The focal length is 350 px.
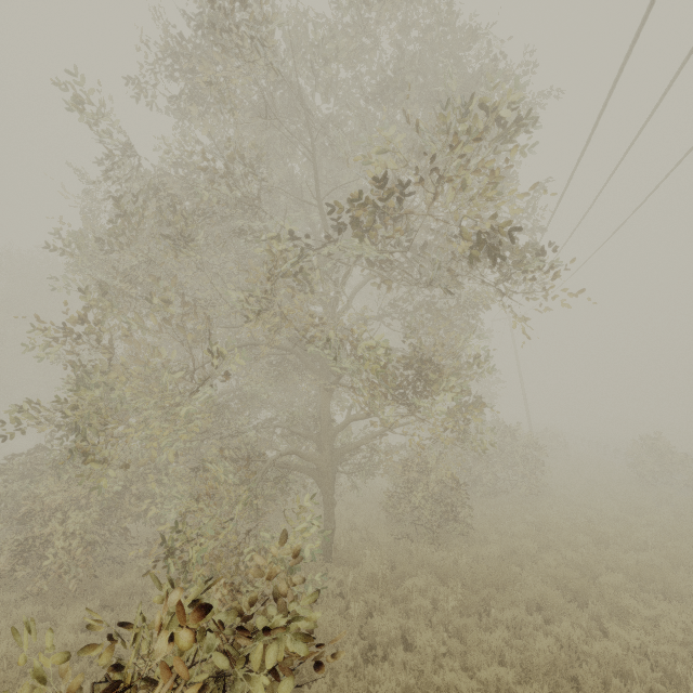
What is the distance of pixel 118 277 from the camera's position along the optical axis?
31.5 feet

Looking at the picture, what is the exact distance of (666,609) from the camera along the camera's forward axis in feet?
23.6

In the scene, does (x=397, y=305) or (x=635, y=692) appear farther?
(x=397, y=305)

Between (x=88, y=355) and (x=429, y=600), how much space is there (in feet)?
45.0

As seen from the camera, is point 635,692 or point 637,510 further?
point 637,510

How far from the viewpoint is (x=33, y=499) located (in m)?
8.80

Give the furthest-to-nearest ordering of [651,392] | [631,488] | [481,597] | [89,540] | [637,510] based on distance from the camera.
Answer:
[651,392] → [631,488] → [637,510] → [89,540] → [481,597]

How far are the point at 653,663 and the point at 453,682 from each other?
394cm

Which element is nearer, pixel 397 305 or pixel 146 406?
pixel 146 406

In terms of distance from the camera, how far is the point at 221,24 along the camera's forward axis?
6.70 meters

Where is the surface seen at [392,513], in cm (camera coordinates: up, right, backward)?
(-608, 167, -1259)

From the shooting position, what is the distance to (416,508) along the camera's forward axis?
453 inches

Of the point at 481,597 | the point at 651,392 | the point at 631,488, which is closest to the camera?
the point at 481,597

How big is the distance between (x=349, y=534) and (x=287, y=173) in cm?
1143

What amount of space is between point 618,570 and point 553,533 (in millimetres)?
2531

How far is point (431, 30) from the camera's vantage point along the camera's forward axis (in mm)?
8312

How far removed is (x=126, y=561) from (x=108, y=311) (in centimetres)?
791

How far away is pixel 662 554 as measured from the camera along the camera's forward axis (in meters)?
10.1

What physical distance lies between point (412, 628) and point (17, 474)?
12.1m

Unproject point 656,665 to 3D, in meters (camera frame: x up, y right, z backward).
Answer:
(-5.64, 5.49, -6.13)

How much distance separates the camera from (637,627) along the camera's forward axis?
6926mm

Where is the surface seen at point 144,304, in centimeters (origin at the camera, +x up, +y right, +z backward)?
(119, -577, -991)

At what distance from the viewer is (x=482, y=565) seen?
28.9 feet
